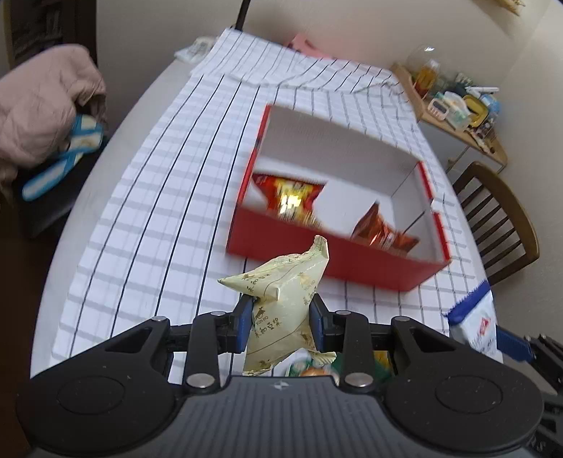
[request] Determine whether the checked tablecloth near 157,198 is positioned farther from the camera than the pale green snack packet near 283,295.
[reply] Yes
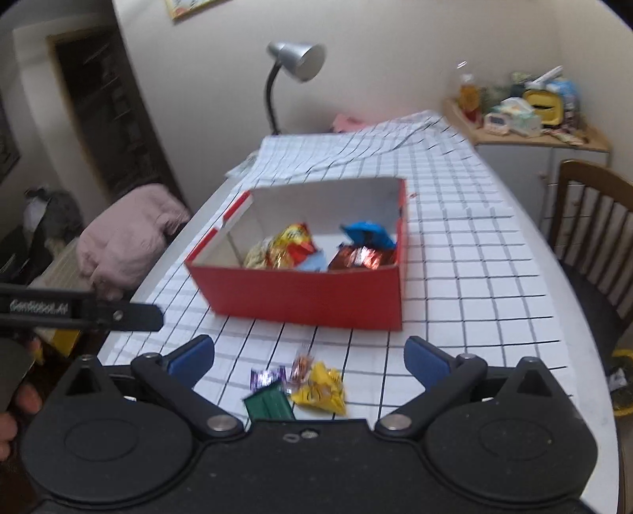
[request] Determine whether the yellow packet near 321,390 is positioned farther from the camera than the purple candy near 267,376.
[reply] No
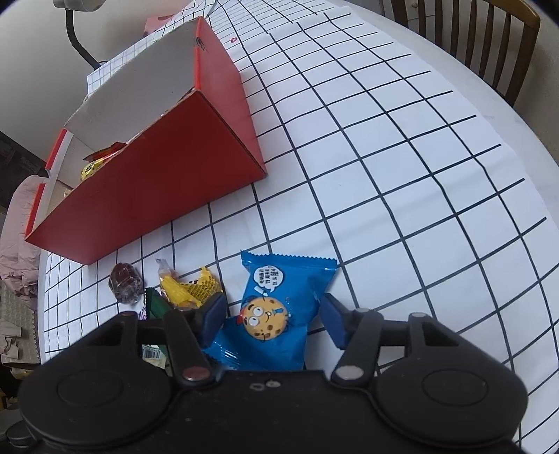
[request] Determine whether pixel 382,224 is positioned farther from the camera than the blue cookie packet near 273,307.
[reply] Yes
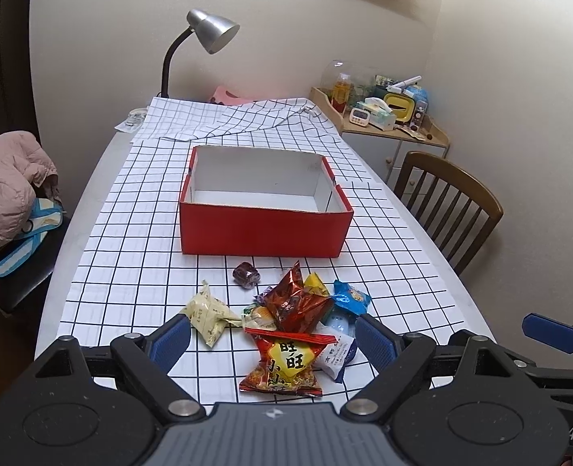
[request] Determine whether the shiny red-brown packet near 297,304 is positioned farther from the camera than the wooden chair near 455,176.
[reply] No
